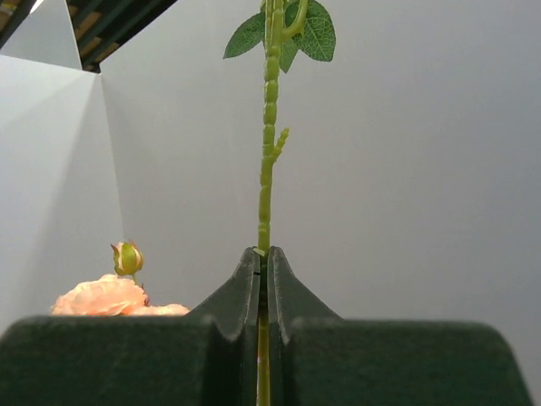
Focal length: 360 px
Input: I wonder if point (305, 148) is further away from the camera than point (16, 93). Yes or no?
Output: no
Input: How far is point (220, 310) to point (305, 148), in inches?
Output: 18.2 in
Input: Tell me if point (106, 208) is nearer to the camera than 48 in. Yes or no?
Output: yes
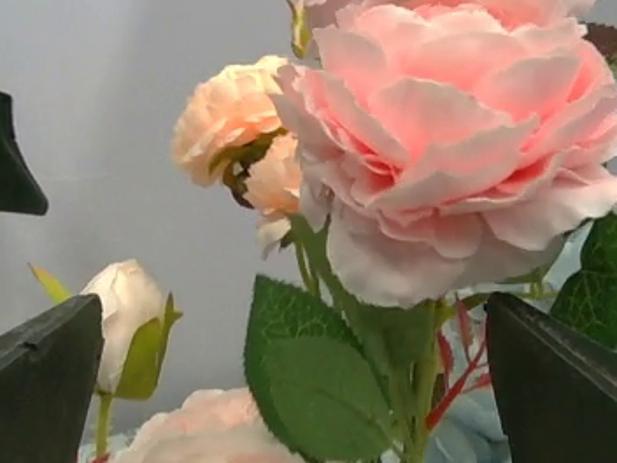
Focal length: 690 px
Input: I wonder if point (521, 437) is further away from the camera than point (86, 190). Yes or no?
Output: no
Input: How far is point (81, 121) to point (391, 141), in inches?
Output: 28.9 in
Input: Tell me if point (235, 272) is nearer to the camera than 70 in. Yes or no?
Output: yes
